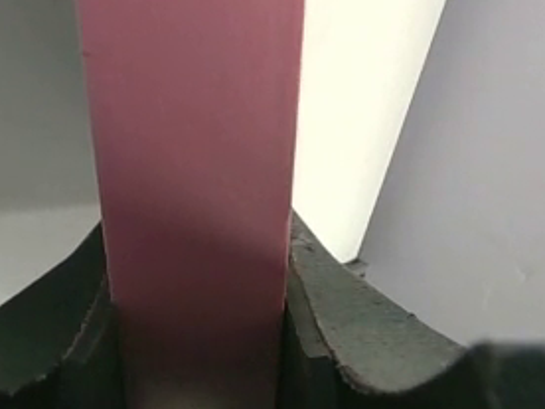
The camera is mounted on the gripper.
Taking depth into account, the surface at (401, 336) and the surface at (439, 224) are 32.9 inches apart.
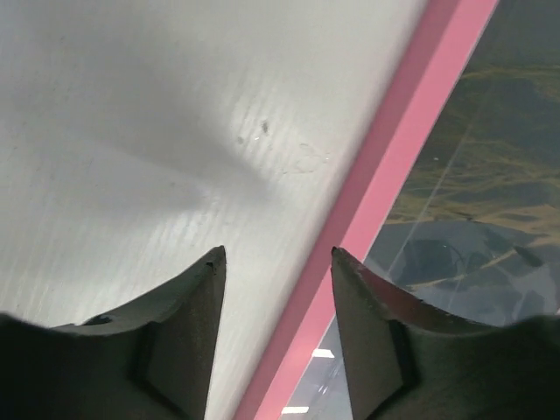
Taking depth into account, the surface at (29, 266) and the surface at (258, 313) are 4.7 inches apart.
